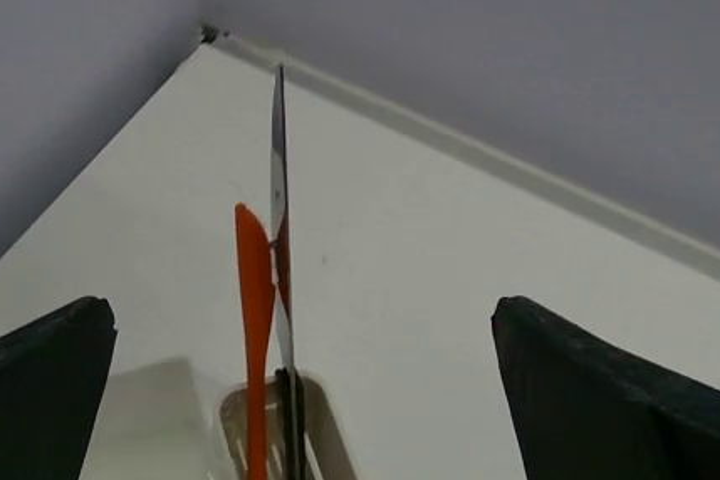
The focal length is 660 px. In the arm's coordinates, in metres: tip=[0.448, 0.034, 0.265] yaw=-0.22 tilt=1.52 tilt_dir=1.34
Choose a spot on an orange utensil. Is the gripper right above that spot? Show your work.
Orange utensil: pixel (252, 381)
Where the gripper would land: (264, 466)
Gap right in the picture ≈ -0.007 m
Gap up in the picture ≈ 0.025 m
Picture right, in the arm's axes = (cos(yaw), sin(yaw)) = (cos(-0.22), sin(-0.22)) = (0.976, -0.218)
Picture up, in the arm's axes = (-sin(yaw), cos(yaw)) = (0.218, 0.976)
Move = gap right · picture right + gap up · picture up = -0.007 · (0.976, -0.218) + 0.025 · (0.218, 0.976) = (-0.001, 0.026) m
Target = tip + move = (0.448, 0.034) + (-0.001, 0.026) = (0.447, 0.060) m
Distance to move = √((-0.001)² + 0.026²) = 0.026 m
Lined up (within 0.02 m)? 0.026 ≥ 0.02, so no
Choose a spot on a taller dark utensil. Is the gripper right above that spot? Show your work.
Taller dark utensil: pixel (284, 197)
Where the gripper would land: (264, 466)
Gap right in the picture ≈ -0.003 m
Gap up in the picture ≈ 0.051 m
Picture right, in the arm's axes = (cos(yaw), sin(yaw)) = (cos(-0.22), sin(-0.22)) = (0.976, -0.218)
Picture up, in the arm's axes = (-sin(yaw), cos(yaw)) = (0.218, 0.976)
Move = gap right · picture right + gap up · picture up = -0.003 · (0.976, -0.218) + 0.051 · (0.218, 0.976) = (0.008, 0.050) m
Target = tip + move = (0.448, 0.034) + (0.008, 0.050) = (0.456, 0.084) m
Distance to move = √(0.008² + 0.050²) = 0.051 m
Lined up (within 0.02 m)? 0.051 ≥ 0.02, so no
